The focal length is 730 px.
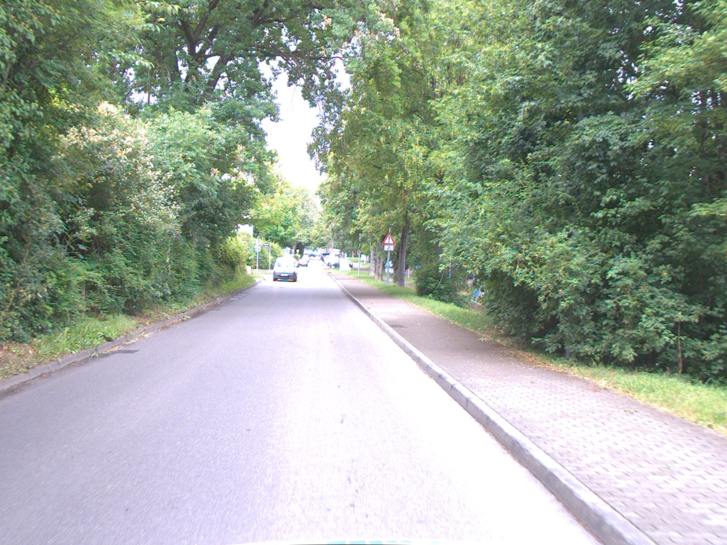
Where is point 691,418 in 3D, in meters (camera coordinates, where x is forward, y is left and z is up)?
(7.45, -3.29, -1.39)

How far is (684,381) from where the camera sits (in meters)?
10.2

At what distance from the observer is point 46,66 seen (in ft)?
30.4

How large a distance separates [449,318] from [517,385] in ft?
37.7

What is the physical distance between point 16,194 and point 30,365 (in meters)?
2.30

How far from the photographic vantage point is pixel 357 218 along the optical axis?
60.1 m

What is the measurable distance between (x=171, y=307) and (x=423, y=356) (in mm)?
9498

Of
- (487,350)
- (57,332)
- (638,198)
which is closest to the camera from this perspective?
(638,198)

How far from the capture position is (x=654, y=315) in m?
10.5

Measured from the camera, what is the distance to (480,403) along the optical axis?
26.6ft

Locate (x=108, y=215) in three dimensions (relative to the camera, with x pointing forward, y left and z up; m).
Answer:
(15.38, 5.38, 1.15)

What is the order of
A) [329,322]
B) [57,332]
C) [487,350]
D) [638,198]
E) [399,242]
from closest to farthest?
1. [638,198]
2. [57,332]
3. [487,350]
4. [329,322]
5. [399,242]

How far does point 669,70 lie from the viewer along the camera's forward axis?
8.73m

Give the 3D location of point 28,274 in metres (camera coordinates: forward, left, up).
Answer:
(10.74, 4.95, -0.03)

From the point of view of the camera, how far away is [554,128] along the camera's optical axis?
559 inches

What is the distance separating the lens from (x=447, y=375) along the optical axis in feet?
33.2

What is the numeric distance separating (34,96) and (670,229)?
9.02 metres

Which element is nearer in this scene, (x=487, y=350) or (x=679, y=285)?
(x=679, y=285)

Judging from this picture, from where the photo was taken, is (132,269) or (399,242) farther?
(399,242)

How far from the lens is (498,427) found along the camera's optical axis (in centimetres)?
704

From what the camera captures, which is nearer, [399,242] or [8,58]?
[8,58]

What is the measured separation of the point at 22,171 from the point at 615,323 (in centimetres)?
901

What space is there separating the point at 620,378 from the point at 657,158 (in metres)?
3.04
